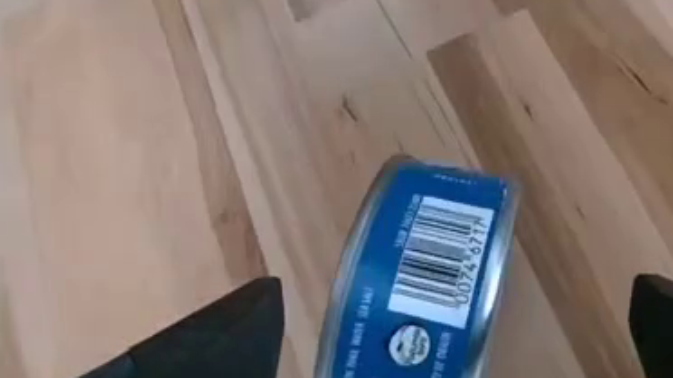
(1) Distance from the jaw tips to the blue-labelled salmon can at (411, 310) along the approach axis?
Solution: Approximately 0.9 centimeters.
